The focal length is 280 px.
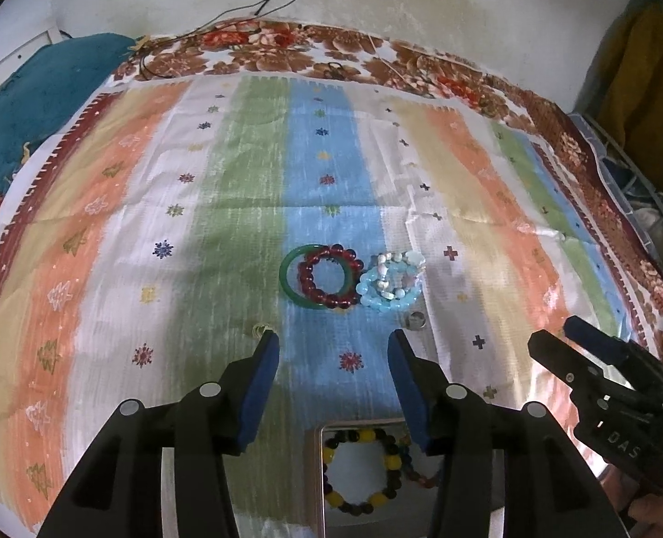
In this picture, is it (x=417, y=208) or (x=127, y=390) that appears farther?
(x=417, y=208)

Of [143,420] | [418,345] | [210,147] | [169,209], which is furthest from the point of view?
[210,147]

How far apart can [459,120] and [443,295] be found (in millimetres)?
510

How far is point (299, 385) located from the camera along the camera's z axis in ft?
0.733

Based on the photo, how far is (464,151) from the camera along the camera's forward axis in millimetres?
497

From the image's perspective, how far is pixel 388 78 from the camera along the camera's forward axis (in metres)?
0.601

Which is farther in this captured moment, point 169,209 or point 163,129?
point 163,129

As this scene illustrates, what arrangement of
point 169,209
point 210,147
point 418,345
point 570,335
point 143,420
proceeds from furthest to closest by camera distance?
point 210,147
point 169,209
point 418,345
point 570,335
point 143,420

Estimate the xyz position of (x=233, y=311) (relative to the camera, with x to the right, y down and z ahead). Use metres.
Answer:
(-0.090, 0.039, 0.246)

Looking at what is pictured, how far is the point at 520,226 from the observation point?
1.308 ft

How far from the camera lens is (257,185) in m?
0.335

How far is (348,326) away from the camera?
262mm

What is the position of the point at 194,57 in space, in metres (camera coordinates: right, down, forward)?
(-0.353, -0.543, 0.514)

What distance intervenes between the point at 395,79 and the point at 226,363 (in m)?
0.738

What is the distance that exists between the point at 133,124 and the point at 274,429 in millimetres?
520

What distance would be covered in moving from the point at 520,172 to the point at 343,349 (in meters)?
0.586

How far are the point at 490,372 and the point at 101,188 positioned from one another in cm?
53.6

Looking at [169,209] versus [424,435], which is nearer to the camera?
[424,435]

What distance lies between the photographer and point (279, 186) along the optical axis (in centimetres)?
34.0

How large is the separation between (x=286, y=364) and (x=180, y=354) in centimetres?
9.3

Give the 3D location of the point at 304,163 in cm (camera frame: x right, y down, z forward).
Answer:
(-3.8, -14.5, 37.0)

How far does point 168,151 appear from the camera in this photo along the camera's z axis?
13.34 inches

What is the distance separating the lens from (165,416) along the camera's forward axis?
6.8 cm
